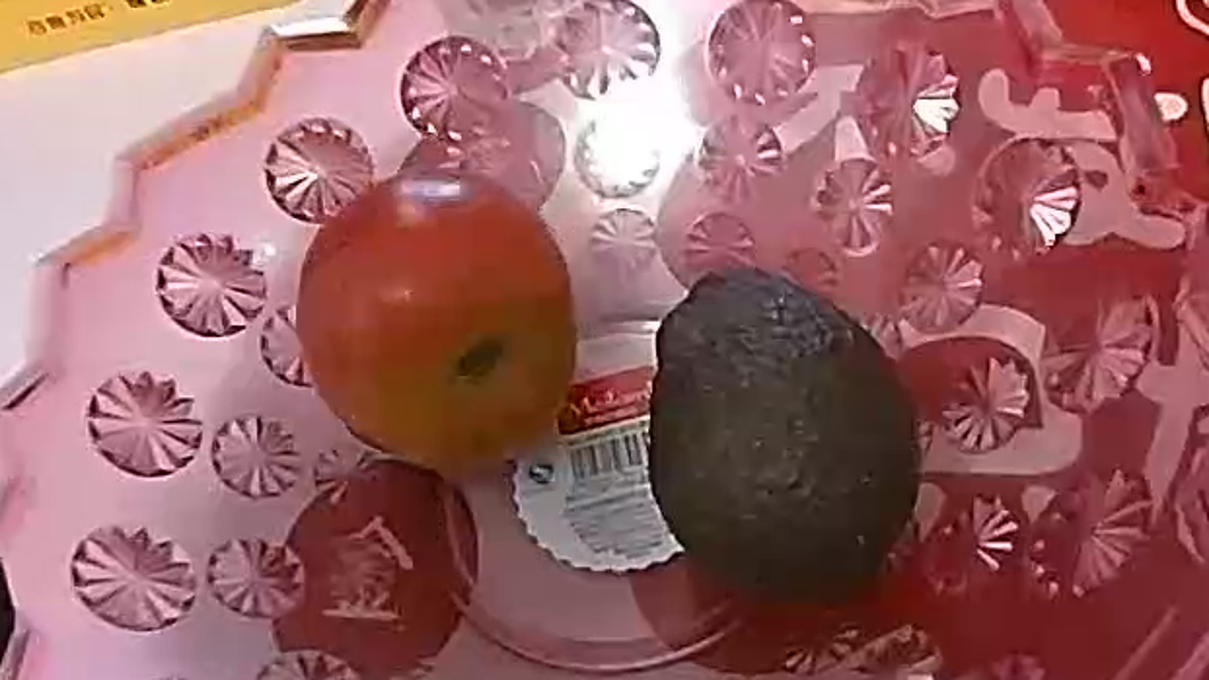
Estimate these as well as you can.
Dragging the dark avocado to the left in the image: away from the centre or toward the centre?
Toward the centre

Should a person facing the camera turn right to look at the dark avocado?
No

